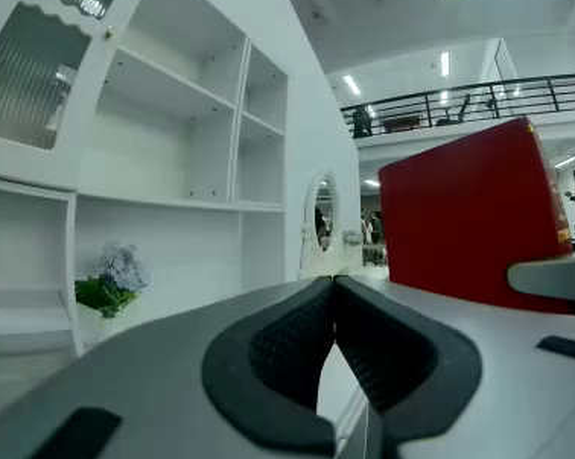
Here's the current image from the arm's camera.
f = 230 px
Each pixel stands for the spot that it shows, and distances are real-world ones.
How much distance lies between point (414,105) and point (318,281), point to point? 5.07 m
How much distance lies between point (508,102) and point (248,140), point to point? 4.92 m
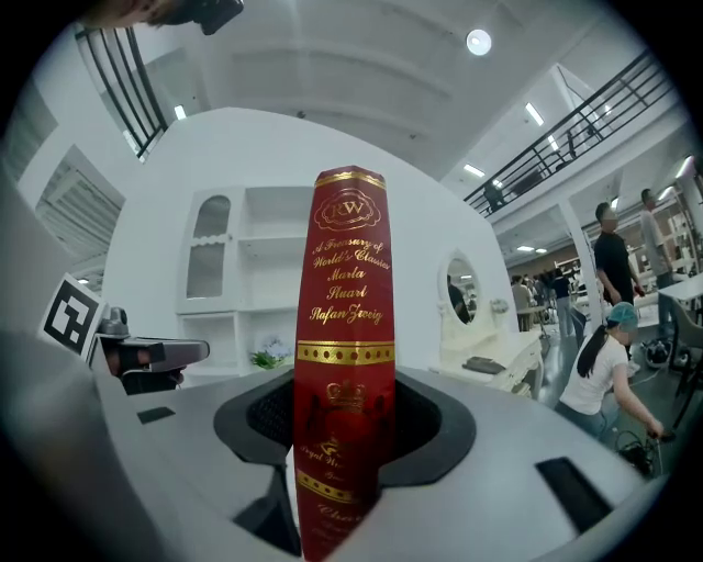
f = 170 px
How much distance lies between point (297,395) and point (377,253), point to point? 0.09 m
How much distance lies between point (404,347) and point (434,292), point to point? 0.47 m
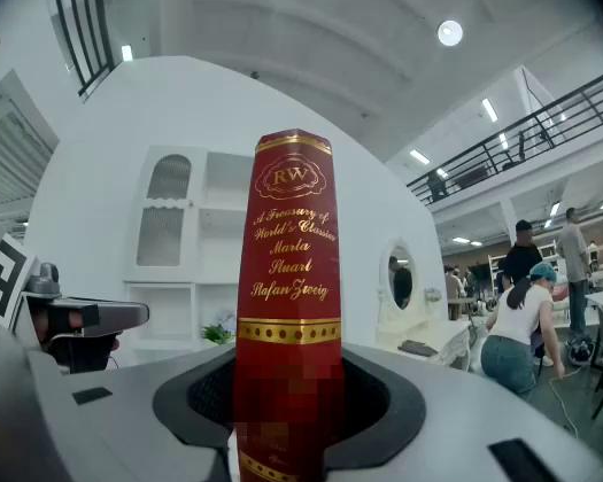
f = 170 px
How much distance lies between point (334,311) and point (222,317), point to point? 0.76 m
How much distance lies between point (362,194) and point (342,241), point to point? 0.52 m
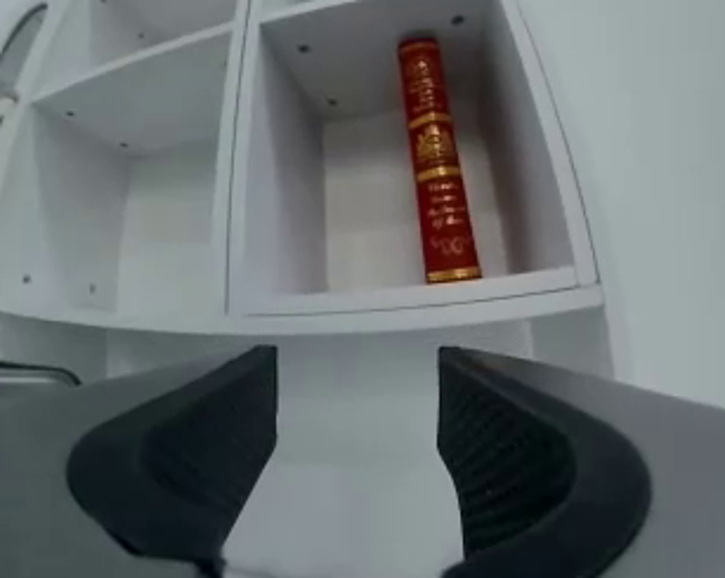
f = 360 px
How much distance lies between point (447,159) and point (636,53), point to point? 0.46 m
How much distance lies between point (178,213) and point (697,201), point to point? 0.83 m
